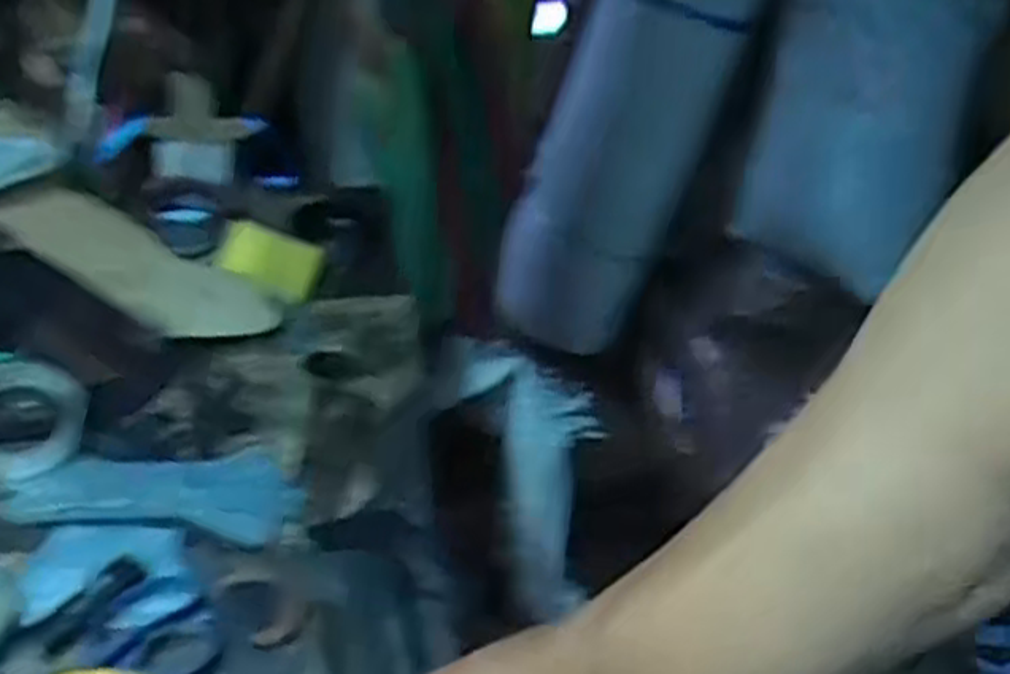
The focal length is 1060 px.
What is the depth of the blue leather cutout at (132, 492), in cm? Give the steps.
Edges: (0, 499), (303, 498)
Actual size ≈ 20.8 cm
Size in the image = √((303 − 0)² + (499 − 498)²) = 303 px
Distance from the camera = focal length × actual size ÷ size in the image = 1060 × 20.8 ÷ 303 = 72.8 cm
